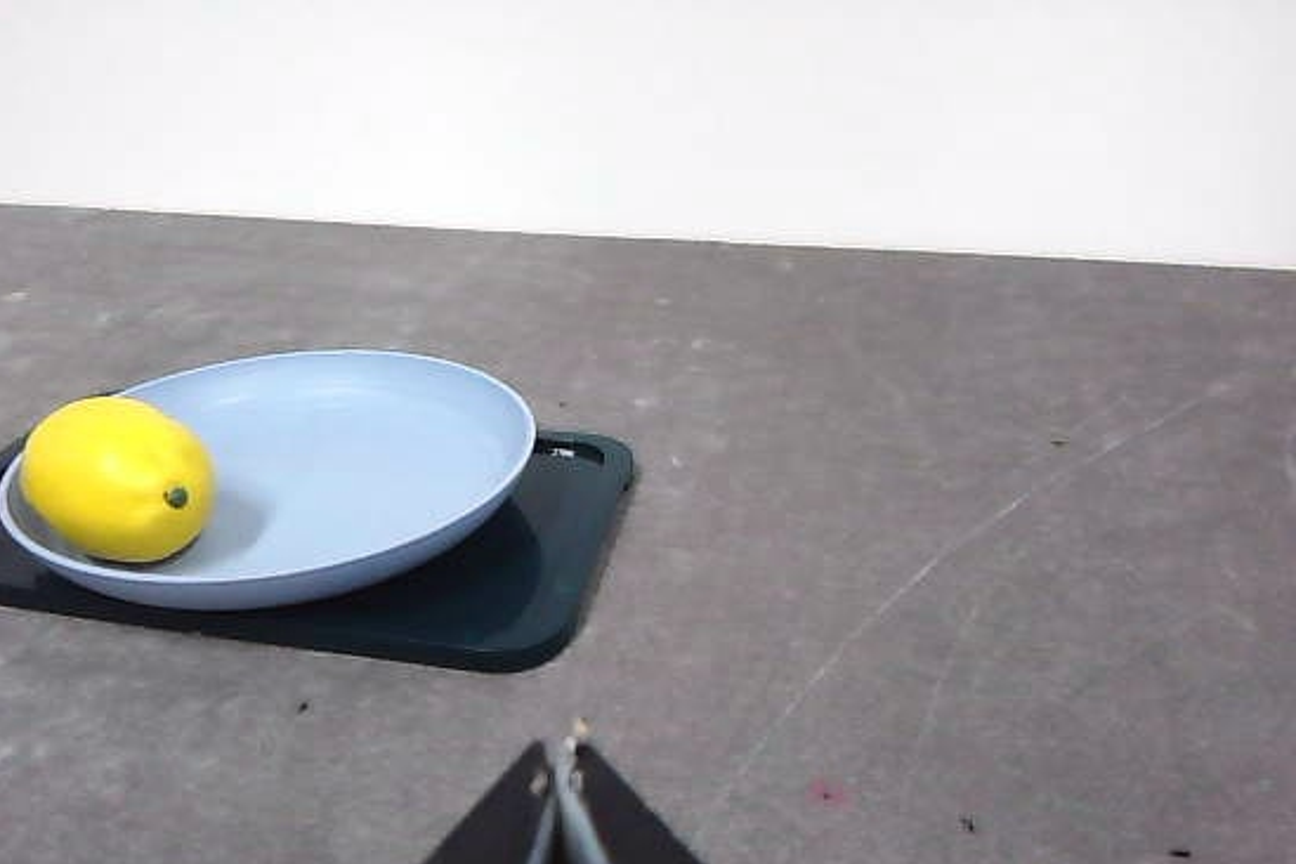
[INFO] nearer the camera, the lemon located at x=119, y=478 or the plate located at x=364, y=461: the lemon
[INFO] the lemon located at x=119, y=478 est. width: 0.065 m
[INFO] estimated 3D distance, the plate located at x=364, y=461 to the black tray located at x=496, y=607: 0.120 m
